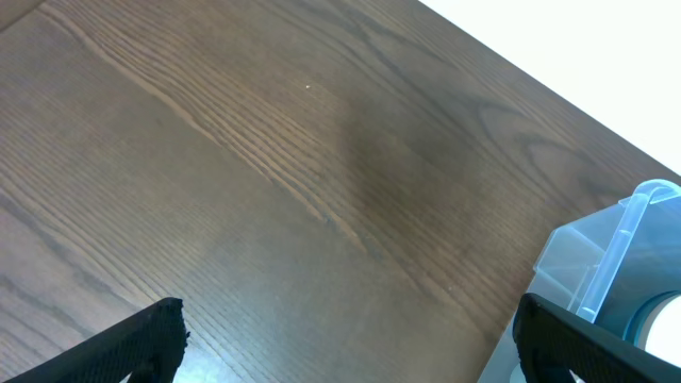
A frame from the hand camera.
side shift to align with the container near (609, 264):
225 millimeters right
distance from camera to the container:
288 millimeters
